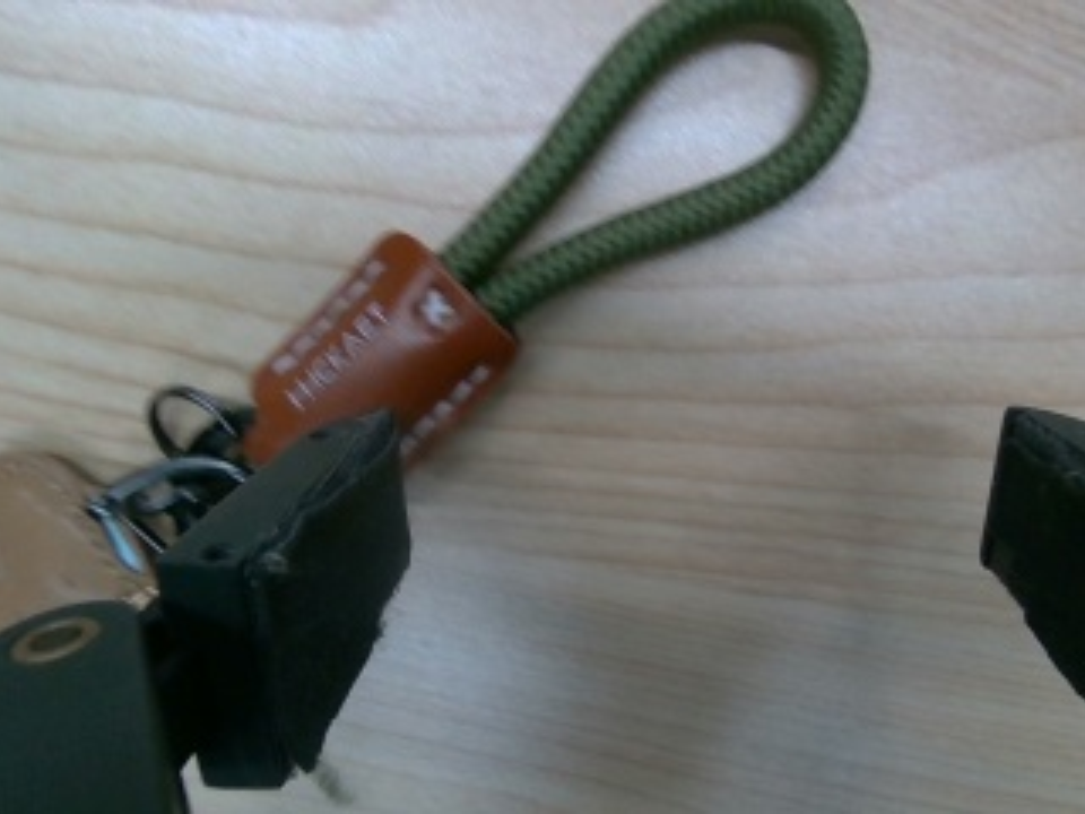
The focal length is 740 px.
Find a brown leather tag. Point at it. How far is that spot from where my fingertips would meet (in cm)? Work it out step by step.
Where the fingertips would meet: at (693, 462), depth ≈ 11.2 cm
Brown leather tag: at (381, 351), depth ≈ 10.0 cm
Forward = object depth - fingertip depth = 10.0 - 11.2 = -1.2 cm
Right of the fingertips ≈ -4.3 cm
Down from the fingertips ≈ -1.6 cm
Straight-line distance = √(forward² + right² + down²) = √((-1.2)² + (-4.3)² + (-1.6)²) = 4.7 cm
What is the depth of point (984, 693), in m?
0.125
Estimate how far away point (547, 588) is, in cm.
11.8
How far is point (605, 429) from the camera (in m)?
0.115
